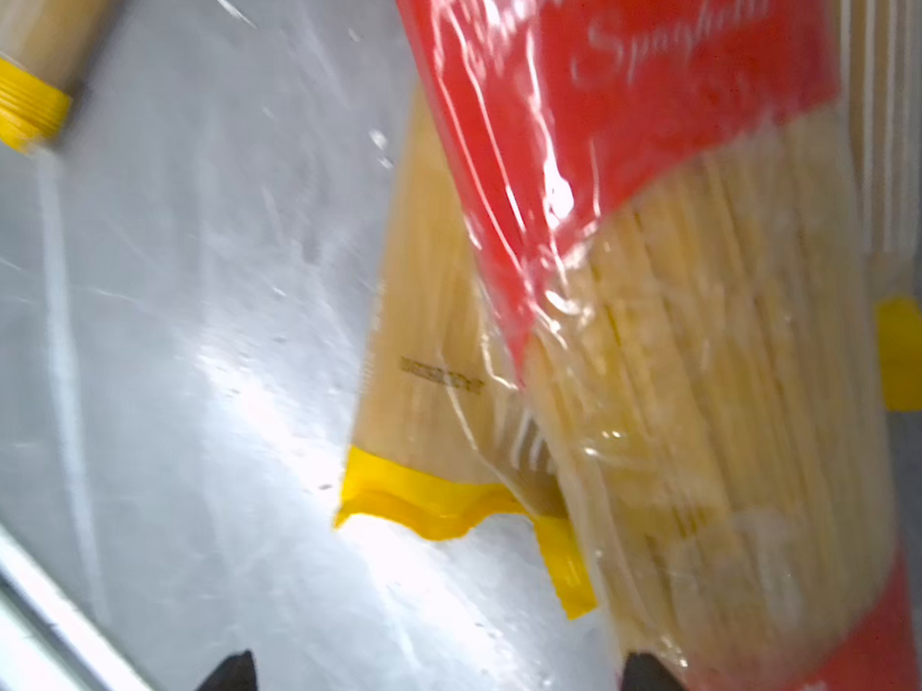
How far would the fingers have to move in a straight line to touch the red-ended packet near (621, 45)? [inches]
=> 4.2 inches
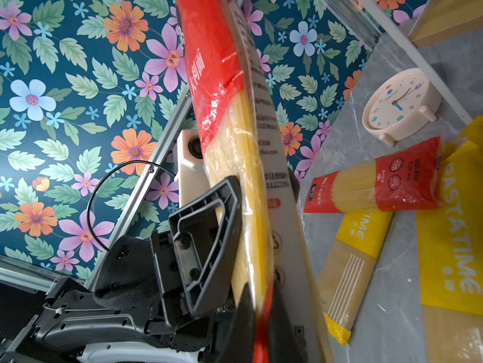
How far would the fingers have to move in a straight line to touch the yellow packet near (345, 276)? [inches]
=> 11.1 inches
